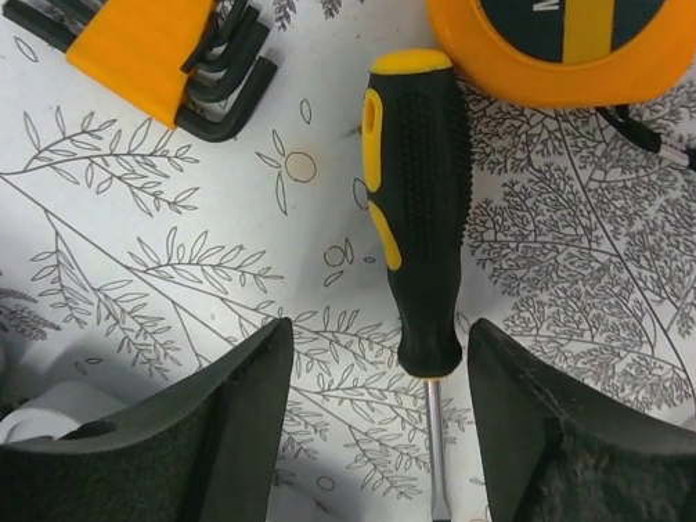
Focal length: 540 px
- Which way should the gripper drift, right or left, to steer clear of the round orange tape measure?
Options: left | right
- left
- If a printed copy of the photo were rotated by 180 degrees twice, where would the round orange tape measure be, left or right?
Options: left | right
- right
